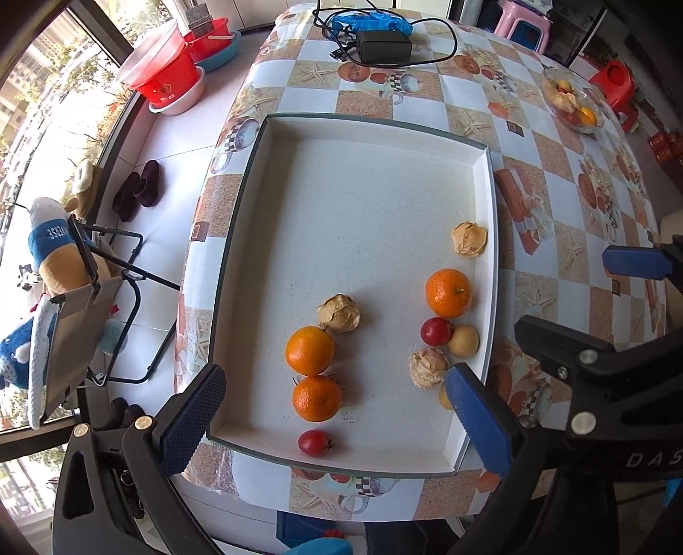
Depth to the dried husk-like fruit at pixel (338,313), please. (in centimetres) About 18.0 cm from the camera.
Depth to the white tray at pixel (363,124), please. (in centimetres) About 19.7 cm from the camera.
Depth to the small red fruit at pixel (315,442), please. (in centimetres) About 17.7 cm from the camera.
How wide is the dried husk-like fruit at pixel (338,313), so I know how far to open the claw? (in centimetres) About 3.0 cm across.
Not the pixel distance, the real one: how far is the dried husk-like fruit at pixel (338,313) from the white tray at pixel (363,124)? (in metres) That's roughly 0.165 m.
